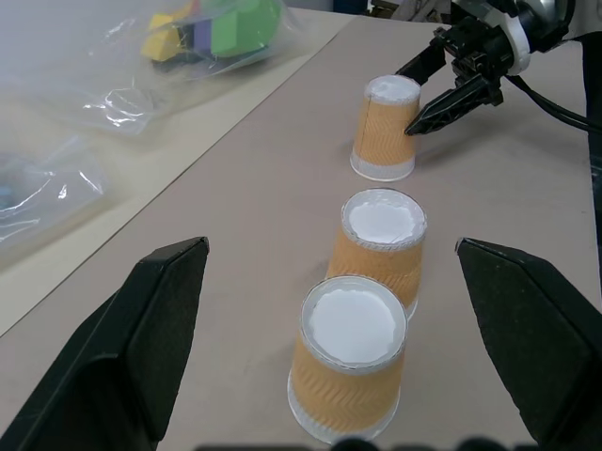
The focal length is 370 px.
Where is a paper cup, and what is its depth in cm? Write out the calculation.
Location: (345, 373)
Edge pixels: (294, 354), (401, 366)
Span in the image = √((401 − 294)² + (366 − 354)²) = 108 px
Actual span ≈ 5.2 cm
Distance from the camera = focal length × actual span ÷ span in the image = 370 × 5.2 ÷ 108 = 17.8 cm
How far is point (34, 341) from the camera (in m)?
0.264
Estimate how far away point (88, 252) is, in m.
0.321
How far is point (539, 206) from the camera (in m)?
0.343
